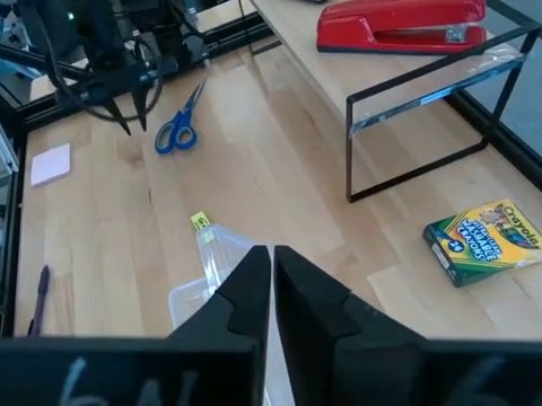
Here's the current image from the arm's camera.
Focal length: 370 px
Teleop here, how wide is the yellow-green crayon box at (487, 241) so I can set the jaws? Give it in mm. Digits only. 105
